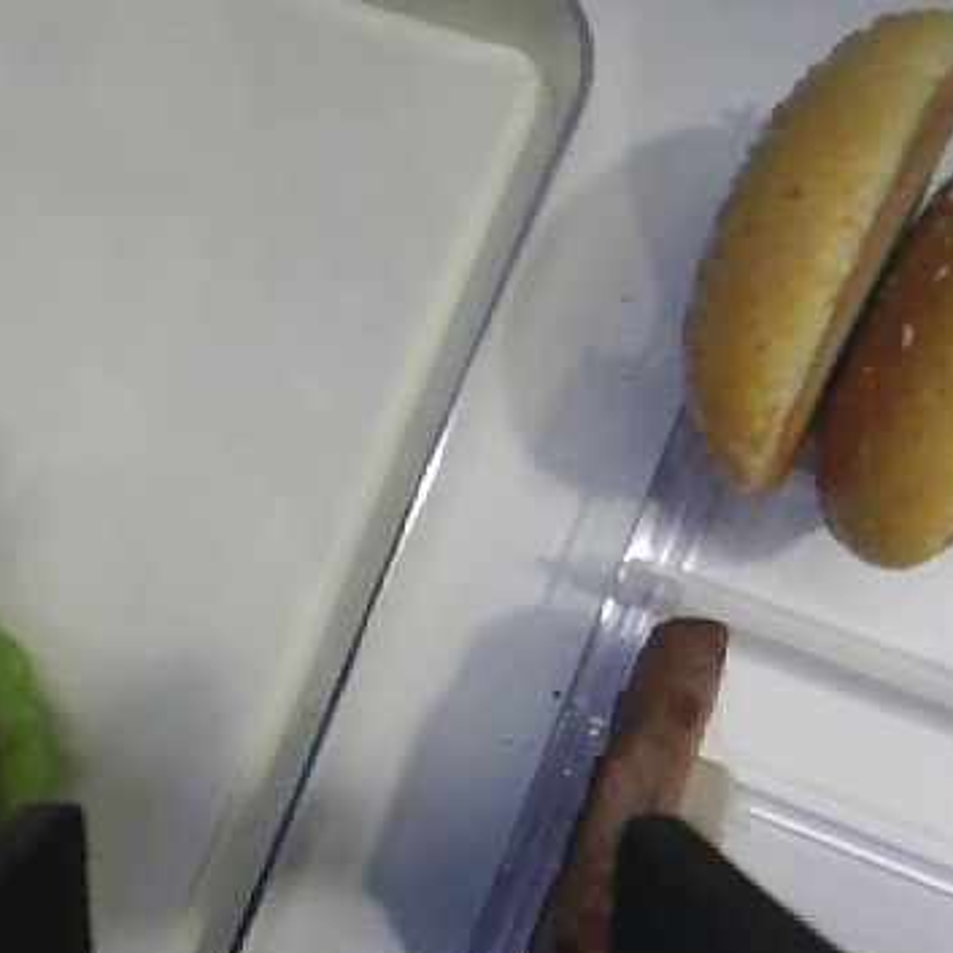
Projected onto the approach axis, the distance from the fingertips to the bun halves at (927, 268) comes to 0.135 metres.
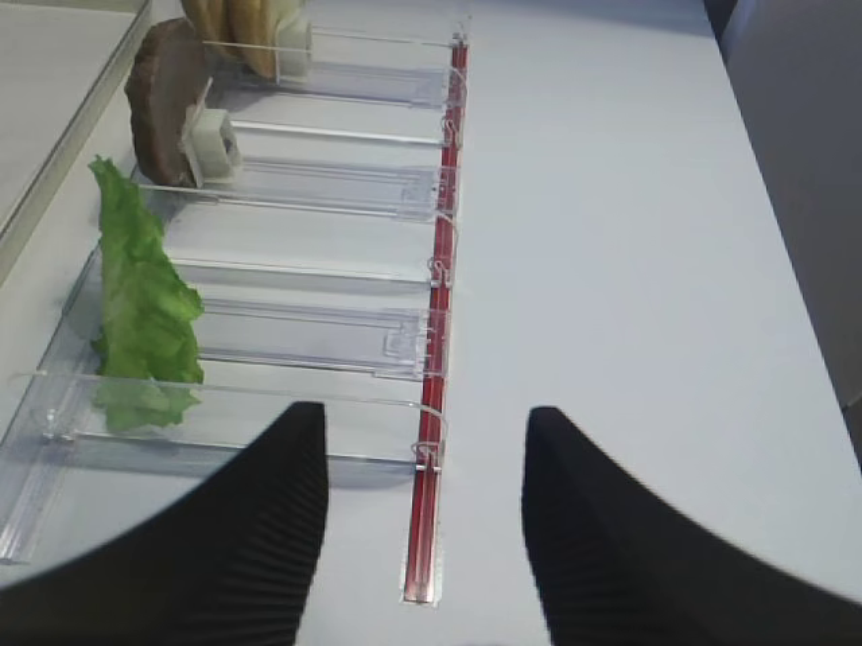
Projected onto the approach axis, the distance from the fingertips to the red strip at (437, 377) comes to 0.187 metres.
